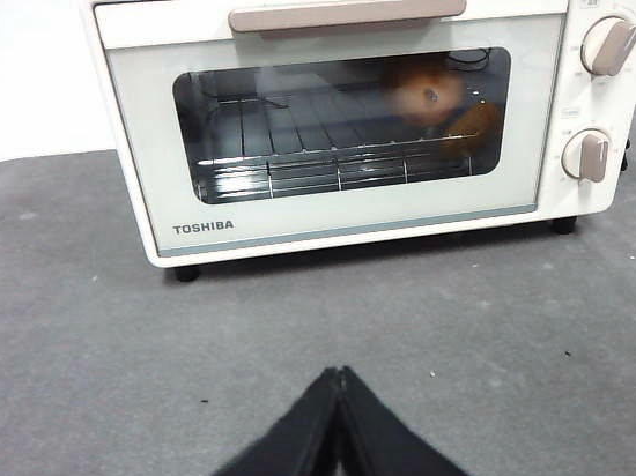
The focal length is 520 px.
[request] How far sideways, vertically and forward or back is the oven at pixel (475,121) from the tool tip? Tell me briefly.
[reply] Shift 9.5 cm right, 4.5 cm up and 27.5 cm forward.
